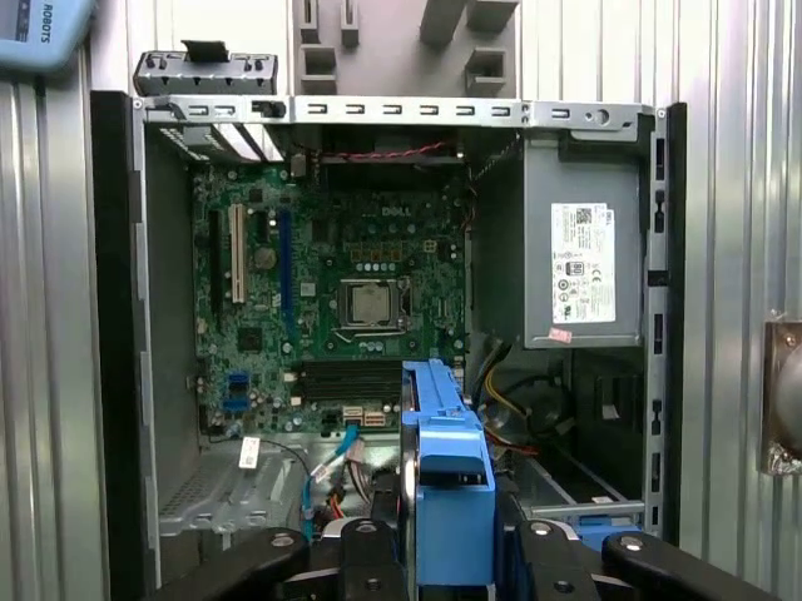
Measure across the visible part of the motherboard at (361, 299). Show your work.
Real span ≈ 24.2 cm
Edge pixels: (196, 299), (464, 299)
Span in pixels = 464 - 196 = 268 px
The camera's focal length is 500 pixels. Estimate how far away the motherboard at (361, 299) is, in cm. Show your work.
Depth = focal length · real span / span in pixels = 500 · 24.2 / 268 = 45.1 cm
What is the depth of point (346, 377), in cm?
45.0
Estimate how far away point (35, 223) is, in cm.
44.2
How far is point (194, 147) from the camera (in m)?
0.374
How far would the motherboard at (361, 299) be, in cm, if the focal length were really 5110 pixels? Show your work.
Depth = focal length · real span / span in pixels = 5110 · 24.2 / 268 = 461.4 cm
